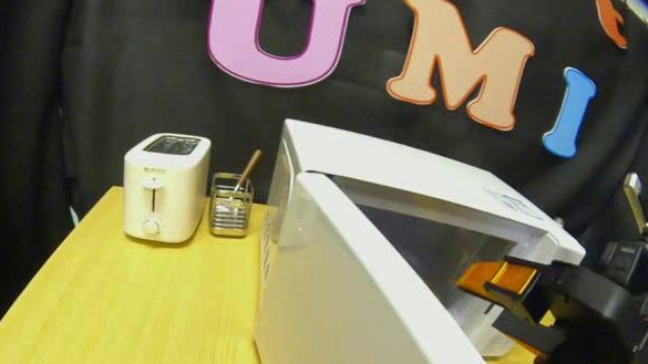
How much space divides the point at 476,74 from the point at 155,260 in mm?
769

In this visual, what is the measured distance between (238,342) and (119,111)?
58.1cm

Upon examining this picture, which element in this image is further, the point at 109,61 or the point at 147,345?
the point at 109,61

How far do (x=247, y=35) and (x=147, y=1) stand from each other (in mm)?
227

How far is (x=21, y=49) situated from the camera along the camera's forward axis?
42.2cm

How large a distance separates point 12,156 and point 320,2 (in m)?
0.675

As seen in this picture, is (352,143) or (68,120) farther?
(68,120)

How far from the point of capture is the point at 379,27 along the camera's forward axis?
0.665 meters

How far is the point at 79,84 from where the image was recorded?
1.899 feet

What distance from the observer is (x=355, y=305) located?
0.655ft

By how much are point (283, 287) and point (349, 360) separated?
14.0cm

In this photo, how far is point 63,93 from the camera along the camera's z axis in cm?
57.0

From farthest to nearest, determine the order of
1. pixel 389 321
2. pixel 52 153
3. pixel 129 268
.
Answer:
pixel 52 153
pixel 129 268
pixel 389 321

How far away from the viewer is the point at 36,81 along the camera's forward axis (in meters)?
0.484

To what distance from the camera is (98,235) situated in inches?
19.42

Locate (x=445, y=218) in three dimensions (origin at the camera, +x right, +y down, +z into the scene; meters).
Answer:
(0.133, 0.037, 0.369)

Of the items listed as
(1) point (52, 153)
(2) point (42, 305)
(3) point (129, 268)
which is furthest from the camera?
(1) point (52, 153)

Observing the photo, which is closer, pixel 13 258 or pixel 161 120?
pixel 13 258

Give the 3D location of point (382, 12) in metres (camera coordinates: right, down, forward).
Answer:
(0.146, -0.402, 0.654)

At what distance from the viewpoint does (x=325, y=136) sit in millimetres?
489

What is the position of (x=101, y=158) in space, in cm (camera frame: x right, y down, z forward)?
(-46.7, -8.0, 65.7)

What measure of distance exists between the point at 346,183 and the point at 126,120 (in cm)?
55.0

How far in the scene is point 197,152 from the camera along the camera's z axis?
58.0 centimetres
